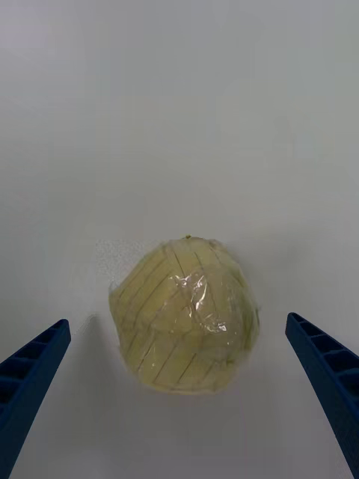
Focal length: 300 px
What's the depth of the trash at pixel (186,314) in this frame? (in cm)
About 10.7 centimetres.

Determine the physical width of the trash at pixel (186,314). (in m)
I'd estimate 0.059 metres.

